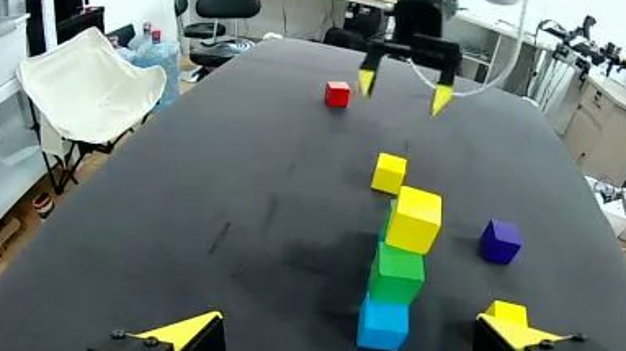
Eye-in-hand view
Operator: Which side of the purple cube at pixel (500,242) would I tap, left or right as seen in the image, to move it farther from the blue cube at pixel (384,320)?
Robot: left
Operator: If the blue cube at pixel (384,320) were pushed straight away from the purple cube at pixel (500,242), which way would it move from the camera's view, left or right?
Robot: left
